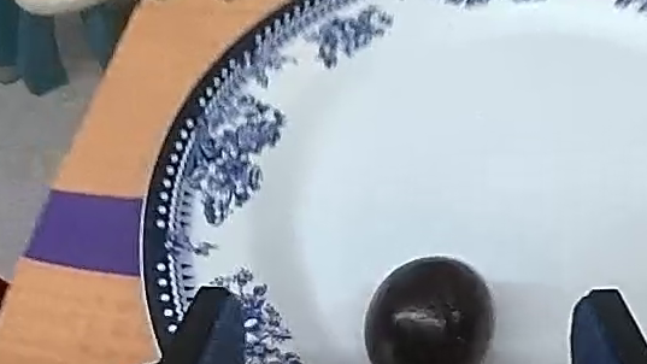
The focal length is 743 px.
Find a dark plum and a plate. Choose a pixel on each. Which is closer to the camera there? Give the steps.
Dark plum: at (429, 326), depth ≈ 14.3 cm
Plate: at (224, 166), depth ≈ 19.2 cm
Comparison: 14.3 < 19.2
Closer to the camera: dark plum
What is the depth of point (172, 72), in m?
0.233
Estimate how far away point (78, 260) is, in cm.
17.9
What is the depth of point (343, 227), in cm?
18.7
